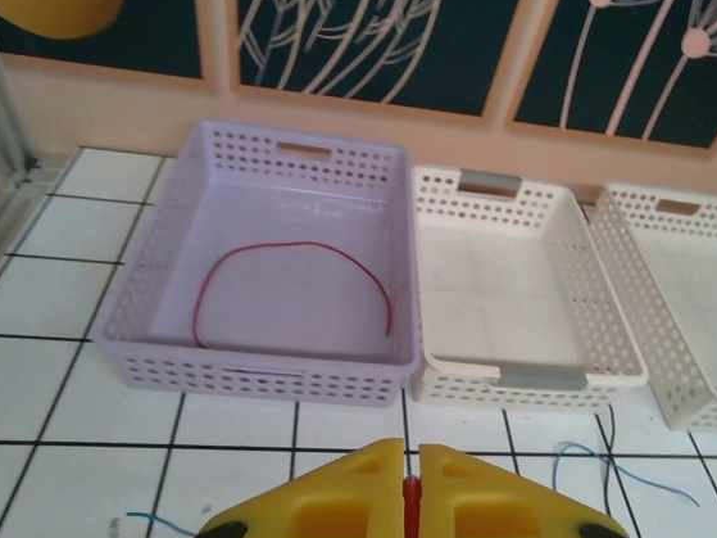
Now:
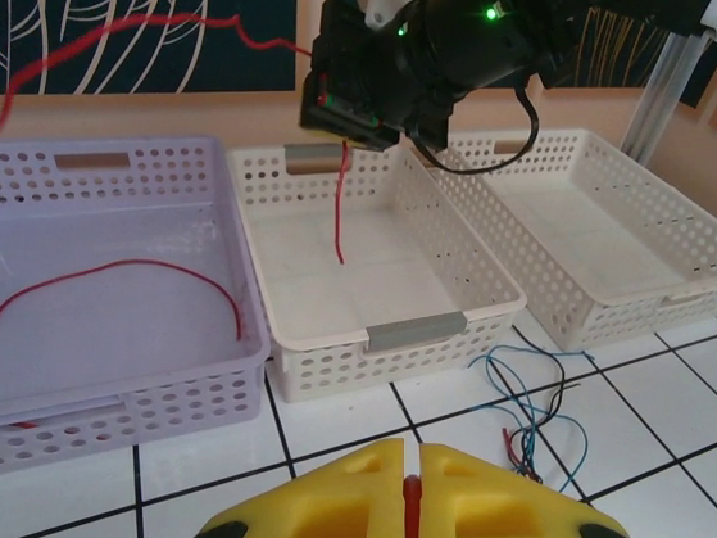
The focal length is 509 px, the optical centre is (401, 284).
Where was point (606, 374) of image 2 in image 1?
[706, 461]
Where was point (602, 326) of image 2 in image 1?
[715, 417]
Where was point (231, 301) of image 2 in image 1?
[387, 298]
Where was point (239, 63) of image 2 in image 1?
[440, 87]
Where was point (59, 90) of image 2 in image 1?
[291, 88]
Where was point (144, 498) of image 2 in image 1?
[297, 445]
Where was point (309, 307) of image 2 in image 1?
[449, 321]
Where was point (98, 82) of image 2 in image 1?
[322, 86]
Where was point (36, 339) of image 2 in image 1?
[240, 293]
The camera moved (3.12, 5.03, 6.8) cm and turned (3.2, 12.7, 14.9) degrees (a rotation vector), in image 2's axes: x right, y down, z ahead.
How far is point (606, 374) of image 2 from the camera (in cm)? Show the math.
Match in image 1: (706, 461)
Lens distortion: small
Corrected for the turn = (706, 461) rotated by (-3.2, -12.7, -14.9) degrees = (607, 409)
Disparity in y = 409 − 374 = 35 px
Pixels from centre = 409 − 284 = 125 px
Depth = (focal length × move down − pixels from centre × move ahead) ÷ disparity = (509 × 5.03 − 125 × 6.8) ÷ 35 = (2560.27 − 850) ÷ 35 = 1710.27 ÷ 35 = 48.9 cm
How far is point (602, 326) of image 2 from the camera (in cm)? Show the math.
Match in image 1: (715, 417)
Lens distortion: small
Corrected for the turn = (715, 417) rotated by (-3.2, -12.7, -14.9) degrees = (603, 368)
Disparity in y = 368 − 326 = 42 px
Pixels from centre = 368 − 284 = 84 px
Depth = (focal length × move down − pixels from centre × move ahead) ÷ disparity = (509 × 5.03 − 84 × 6.8) ÷ 42 = (2560.27 − 571.2) ÷ 42 = 1989.07 ÷ 42 = 47.4 cm
